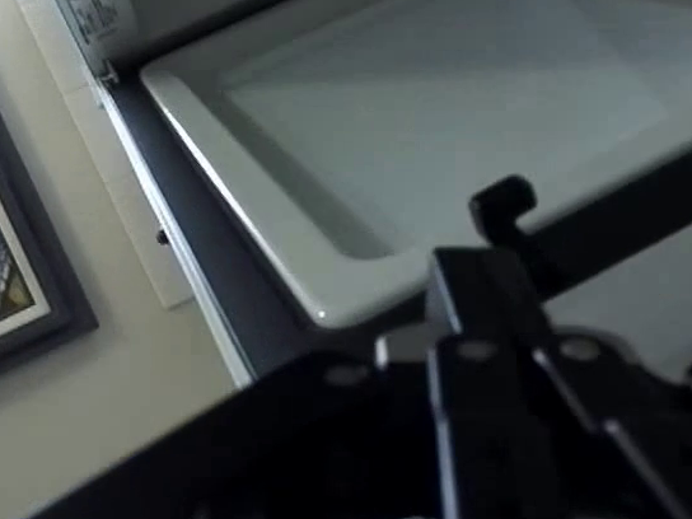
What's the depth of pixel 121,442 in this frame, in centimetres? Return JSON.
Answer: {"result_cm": 165.0}
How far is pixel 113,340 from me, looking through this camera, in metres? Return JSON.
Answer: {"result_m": 1.642}
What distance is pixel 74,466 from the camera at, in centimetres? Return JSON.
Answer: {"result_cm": 163.3}
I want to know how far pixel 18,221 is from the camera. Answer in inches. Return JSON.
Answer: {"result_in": 62.1}
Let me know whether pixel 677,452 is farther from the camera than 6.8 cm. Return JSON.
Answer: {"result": true}
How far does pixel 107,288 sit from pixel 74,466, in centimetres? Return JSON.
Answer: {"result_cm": 31.5}
